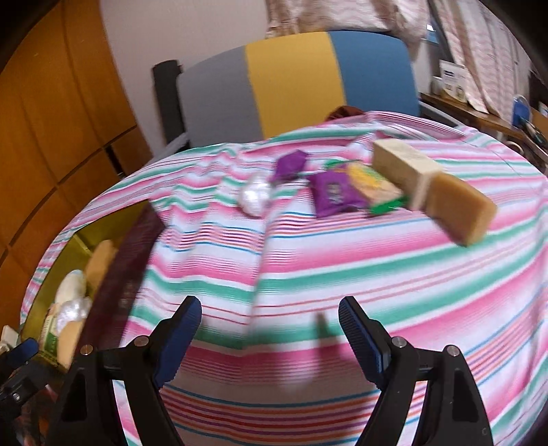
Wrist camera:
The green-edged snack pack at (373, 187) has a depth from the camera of 21.1 cm.
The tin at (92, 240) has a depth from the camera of 32.4 cm.
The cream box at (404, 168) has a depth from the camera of 19.0 cm.
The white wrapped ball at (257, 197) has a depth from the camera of 24.2 cm.
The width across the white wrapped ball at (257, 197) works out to 3.7 cm.
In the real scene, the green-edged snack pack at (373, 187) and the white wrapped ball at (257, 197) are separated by 13.5 cm, point to point.
